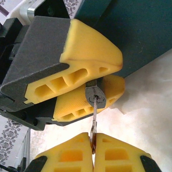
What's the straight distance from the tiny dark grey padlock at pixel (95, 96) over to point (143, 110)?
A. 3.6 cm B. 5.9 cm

B

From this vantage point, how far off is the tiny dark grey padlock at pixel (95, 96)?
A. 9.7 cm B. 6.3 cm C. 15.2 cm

A

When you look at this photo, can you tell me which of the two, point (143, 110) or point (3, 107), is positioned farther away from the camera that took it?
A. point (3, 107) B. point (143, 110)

B

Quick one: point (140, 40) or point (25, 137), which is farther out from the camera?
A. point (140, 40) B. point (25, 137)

B

